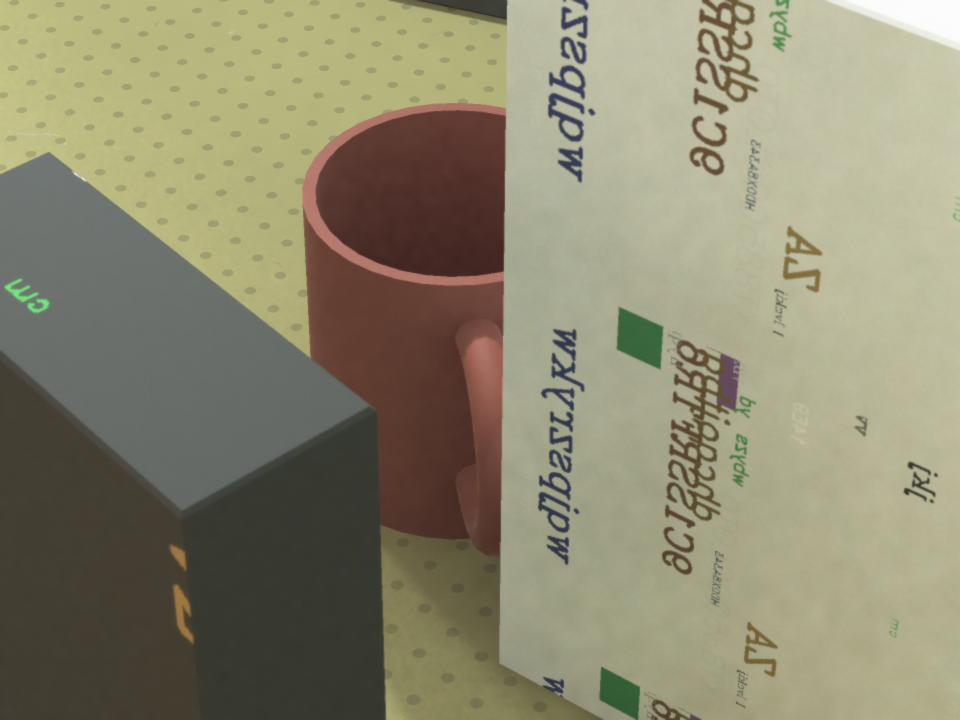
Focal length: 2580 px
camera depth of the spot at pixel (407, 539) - 23.7 inches
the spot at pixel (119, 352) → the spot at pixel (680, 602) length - 6.8 inches
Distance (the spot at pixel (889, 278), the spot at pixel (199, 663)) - 5.5 inches
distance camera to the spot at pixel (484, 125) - 23.8 inches
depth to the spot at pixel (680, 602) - 20.5 inches
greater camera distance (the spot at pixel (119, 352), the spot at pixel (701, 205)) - the spot at pixel (701, 205)
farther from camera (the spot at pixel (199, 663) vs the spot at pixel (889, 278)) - the spot at pixel (889, 278)
